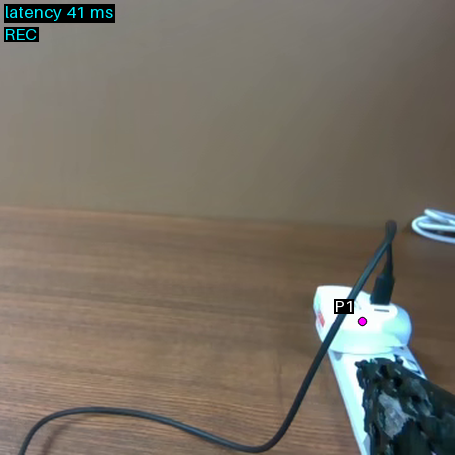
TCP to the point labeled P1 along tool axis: 7.7 inches
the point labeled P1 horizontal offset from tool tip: 6.1 inches right
